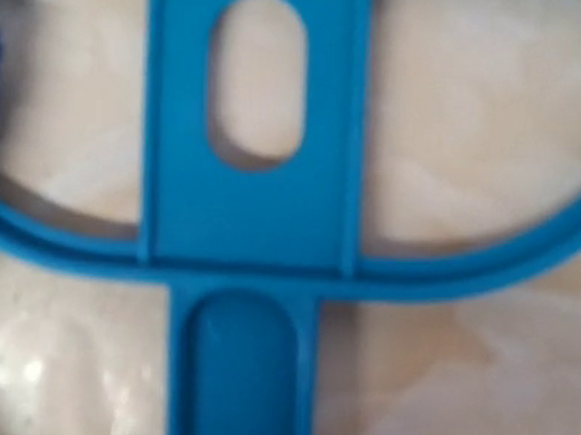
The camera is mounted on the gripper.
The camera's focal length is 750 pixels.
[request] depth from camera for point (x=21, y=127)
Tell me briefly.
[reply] It's 3.7 inches away.
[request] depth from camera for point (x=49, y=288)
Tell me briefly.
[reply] It's 3.8 inches away.
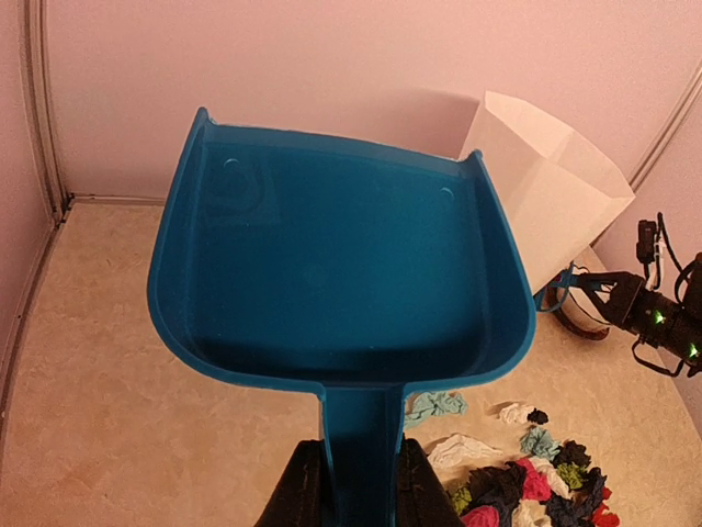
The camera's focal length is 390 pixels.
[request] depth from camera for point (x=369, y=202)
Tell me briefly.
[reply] It's 5.6 inches away.
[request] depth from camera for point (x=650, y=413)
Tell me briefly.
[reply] It's 20.7 inches away.
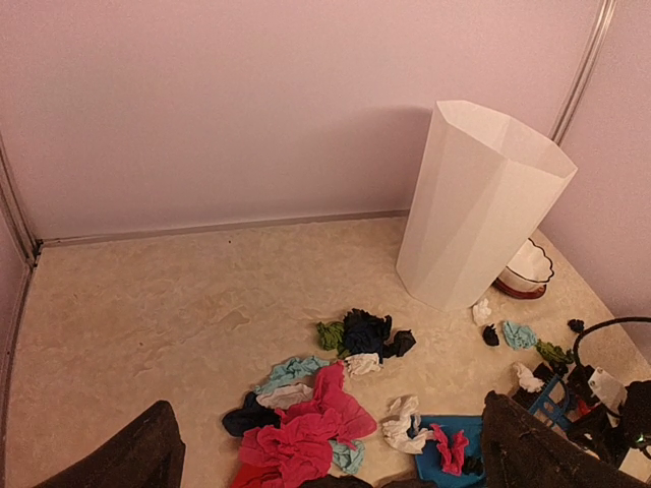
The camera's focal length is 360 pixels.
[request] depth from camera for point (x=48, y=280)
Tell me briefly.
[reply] It's 17.9 inches away.
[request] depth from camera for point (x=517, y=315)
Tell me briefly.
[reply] It's 22.8 inches away.
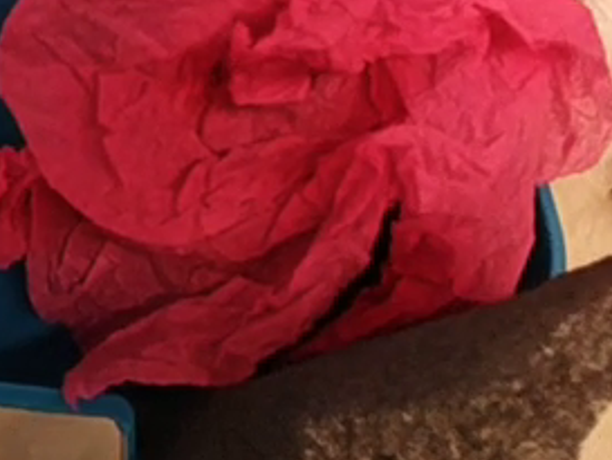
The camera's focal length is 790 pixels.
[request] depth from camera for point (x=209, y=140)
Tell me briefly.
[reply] It's 3.7 inches away.
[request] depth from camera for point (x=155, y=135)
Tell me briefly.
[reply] It's 3.7 inches away.
